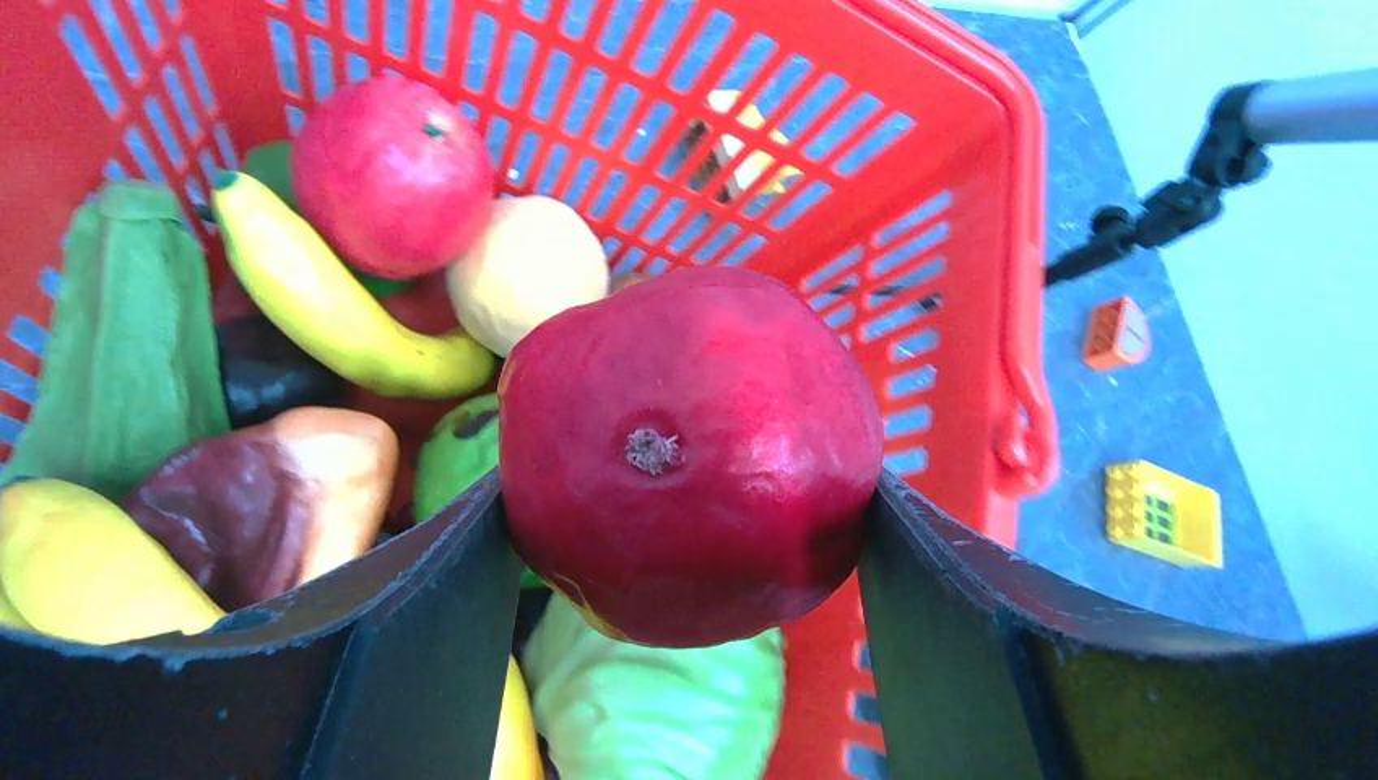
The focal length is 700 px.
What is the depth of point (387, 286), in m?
0.322
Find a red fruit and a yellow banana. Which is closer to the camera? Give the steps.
Red fruit: pixel (691, 454), depth ≈ 10.3 cm
Yellow banana: pixel (303, 288), depth ≈ 26.1 cm
Depths: 10.3 < 26.1
Answer: red fruit
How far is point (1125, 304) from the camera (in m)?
0.606
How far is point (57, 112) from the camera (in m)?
0.211
